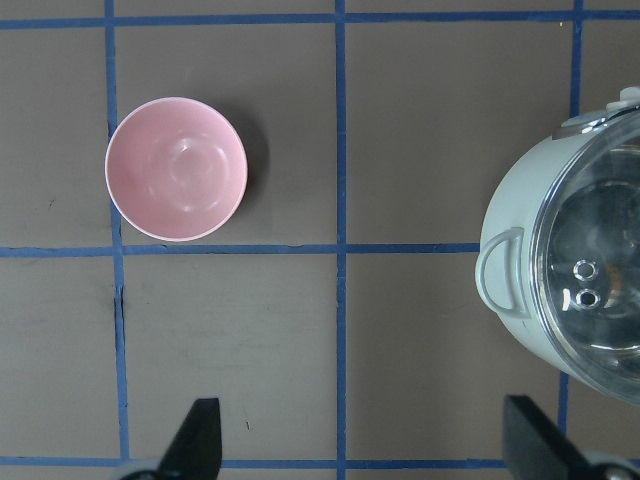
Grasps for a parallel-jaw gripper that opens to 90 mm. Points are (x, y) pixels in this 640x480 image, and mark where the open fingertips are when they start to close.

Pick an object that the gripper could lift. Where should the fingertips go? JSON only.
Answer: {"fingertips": [[169, 248], [183, 184]]}

